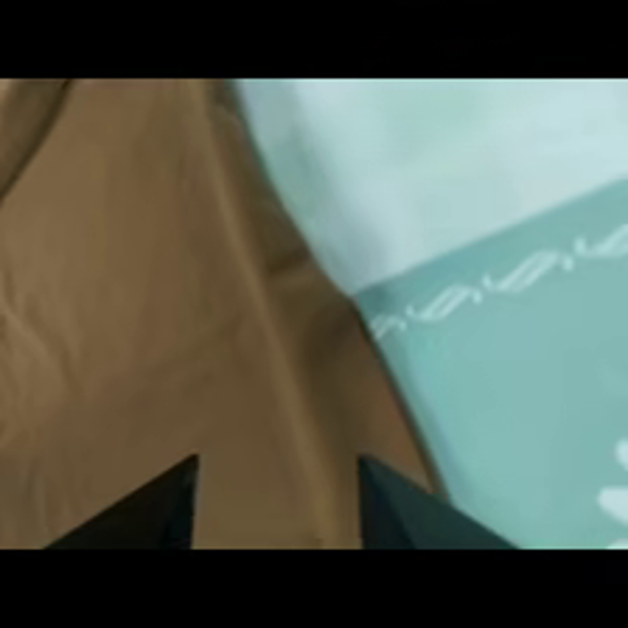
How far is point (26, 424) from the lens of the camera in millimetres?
494

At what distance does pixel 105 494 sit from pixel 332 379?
0.221 metres

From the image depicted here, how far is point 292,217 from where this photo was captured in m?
0.300

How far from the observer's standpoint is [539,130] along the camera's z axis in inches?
8.92

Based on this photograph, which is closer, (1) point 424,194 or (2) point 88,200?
(1) point 424,194

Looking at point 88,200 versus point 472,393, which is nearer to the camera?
point 472,393

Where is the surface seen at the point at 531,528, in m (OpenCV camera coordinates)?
(0.102, 0.071, 0.255)

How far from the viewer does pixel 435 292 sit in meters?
0.262

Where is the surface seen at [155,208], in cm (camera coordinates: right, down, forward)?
(-6.5, -7.8, 35.8)

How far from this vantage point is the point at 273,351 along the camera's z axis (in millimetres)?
323

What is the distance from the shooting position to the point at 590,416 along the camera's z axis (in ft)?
0.760

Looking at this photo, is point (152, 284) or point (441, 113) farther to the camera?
point (152, 284)

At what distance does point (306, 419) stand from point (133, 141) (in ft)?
0.597

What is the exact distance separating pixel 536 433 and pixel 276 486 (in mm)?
144

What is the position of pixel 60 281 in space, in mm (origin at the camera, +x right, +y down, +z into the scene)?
(-142, -45, 430)

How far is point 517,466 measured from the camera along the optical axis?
25.4 cm

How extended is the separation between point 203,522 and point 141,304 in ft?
0.448

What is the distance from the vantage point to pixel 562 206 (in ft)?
0.742

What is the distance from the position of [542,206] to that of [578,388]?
6.7 centimetres

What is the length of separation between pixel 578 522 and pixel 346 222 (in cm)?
15.2

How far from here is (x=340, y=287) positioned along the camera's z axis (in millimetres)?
291
